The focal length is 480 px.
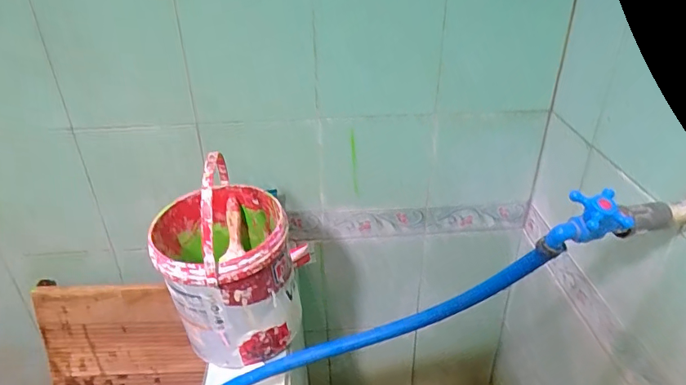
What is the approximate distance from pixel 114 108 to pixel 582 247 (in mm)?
902

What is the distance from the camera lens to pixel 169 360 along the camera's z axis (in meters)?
1.01

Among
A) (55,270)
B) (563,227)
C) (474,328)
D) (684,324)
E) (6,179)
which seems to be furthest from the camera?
(474,328)

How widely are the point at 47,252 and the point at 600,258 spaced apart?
1041 millimetres

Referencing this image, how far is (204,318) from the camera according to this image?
63.0 cm

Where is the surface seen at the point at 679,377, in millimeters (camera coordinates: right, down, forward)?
(410, 226, 580)

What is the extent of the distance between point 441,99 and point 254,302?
1.788 ft

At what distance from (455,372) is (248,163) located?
76.2cm

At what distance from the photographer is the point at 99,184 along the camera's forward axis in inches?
53.14

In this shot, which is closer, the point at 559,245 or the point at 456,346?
the point at 559,245

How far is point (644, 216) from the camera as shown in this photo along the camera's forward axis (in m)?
0.47

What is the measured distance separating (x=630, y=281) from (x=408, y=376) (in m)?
0.67

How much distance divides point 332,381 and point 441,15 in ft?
2.93

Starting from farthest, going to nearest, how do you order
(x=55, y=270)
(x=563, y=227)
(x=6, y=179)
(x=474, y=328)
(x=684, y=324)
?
(x=474, y=328) > (x=55, y=270) > (x=6, y=179) > (x=684, y=324) > (x=563, y=227)

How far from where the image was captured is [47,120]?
0.87 meters

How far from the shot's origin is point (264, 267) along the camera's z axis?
60.0cm

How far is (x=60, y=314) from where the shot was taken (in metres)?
0.96

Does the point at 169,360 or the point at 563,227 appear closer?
the point at 563,227

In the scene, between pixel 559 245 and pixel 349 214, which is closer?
pixel 559 245

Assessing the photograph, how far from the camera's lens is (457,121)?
973 mm

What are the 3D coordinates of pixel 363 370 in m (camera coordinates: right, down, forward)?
(0.052, 0.448, 1.193)

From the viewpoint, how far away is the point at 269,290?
2.068 feet

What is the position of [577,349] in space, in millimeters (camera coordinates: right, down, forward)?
(415, 278, 840)
